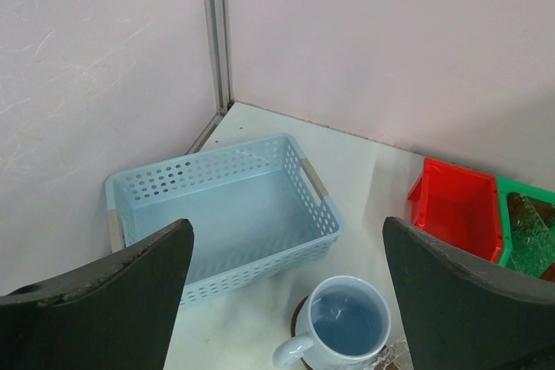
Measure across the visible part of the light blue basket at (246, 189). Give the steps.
Physical size: about 21.6 cm
Edge pixels: (207, 151), (240, 286)
Apparent size = sqrt((240 - 207)^2 + (286 - 151)^2) = 139 px
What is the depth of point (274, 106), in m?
0.728
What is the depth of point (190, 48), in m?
0.584
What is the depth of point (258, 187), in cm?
59.1
